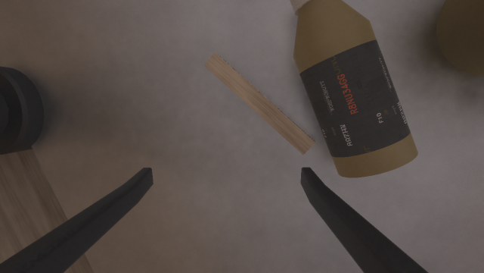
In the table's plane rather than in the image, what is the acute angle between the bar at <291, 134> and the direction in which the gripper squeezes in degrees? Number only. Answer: 41
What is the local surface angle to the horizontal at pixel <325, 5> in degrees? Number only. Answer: 29
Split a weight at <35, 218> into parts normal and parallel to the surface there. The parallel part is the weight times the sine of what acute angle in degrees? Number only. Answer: 90
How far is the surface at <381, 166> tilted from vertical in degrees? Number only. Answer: 85
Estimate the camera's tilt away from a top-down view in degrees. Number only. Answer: 14
